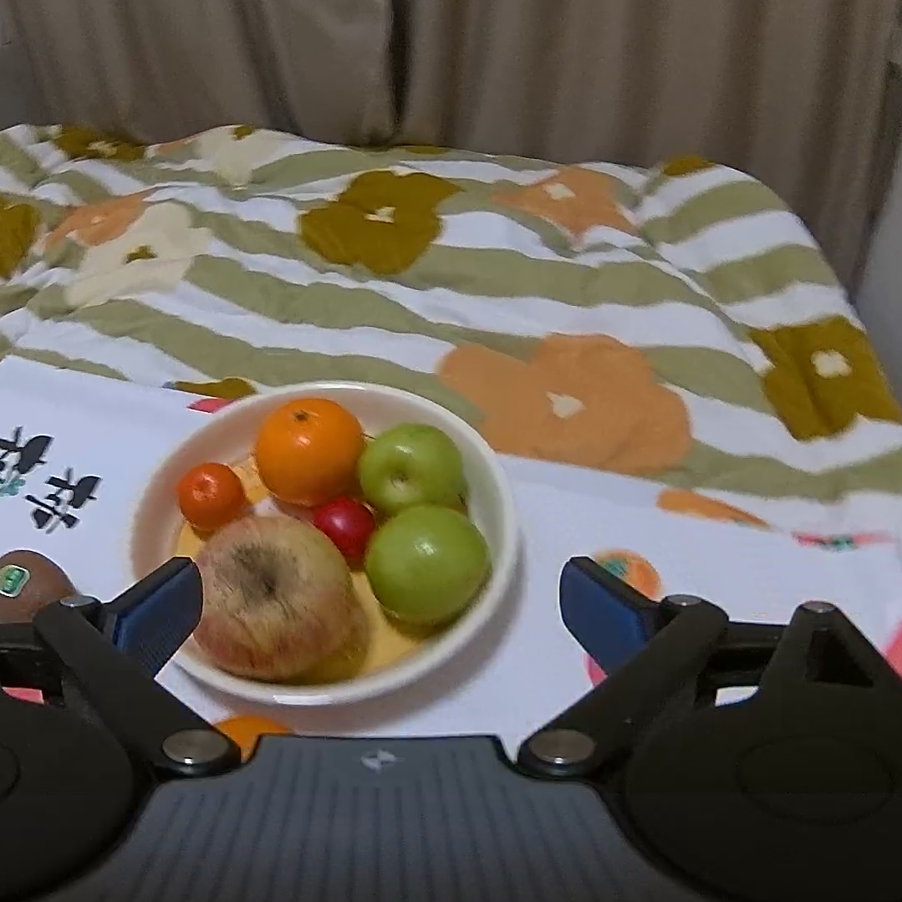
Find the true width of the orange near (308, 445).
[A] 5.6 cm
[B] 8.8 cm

A

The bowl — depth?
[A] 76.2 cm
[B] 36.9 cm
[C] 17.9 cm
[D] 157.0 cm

B

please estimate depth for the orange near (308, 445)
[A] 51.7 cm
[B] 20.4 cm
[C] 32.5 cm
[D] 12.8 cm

C

